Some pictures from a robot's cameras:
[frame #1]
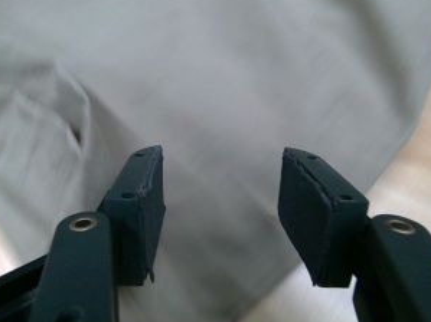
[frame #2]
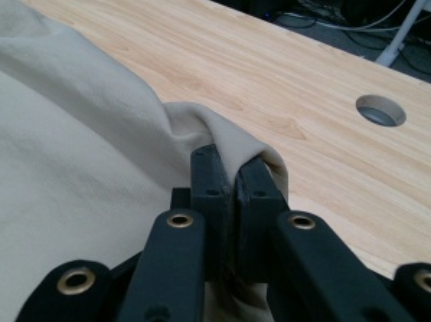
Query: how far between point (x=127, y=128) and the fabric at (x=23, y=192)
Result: Around 0.045 meters
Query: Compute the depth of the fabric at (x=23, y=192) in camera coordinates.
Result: Around 0.111 meters
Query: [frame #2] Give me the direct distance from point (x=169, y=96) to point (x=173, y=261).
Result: Around 0.277 meters
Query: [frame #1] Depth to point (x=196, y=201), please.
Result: Around 0.106 meters
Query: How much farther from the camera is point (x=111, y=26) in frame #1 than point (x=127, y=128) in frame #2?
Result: 0.055 meters
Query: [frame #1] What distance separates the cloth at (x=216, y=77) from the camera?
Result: Around 0.148 meters
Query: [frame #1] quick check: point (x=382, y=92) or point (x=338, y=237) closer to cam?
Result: Point (x=338, y=237)
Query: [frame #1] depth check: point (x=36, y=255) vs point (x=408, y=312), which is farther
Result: Point (x=36, y=255)
